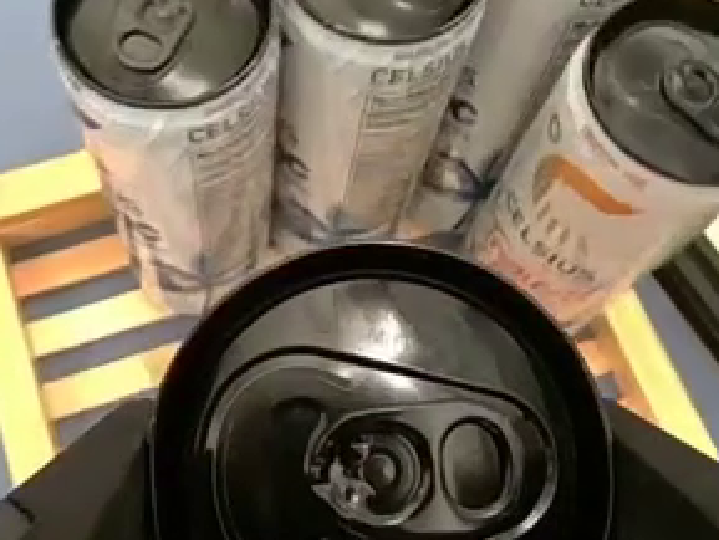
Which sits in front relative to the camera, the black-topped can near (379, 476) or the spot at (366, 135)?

black-topped can near (379, 476)

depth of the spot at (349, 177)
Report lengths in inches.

10.3

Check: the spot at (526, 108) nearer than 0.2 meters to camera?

No.

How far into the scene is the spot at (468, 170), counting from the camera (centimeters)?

30.5

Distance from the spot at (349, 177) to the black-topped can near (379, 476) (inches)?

7.0

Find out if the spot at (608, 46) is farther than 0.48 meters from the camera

No.

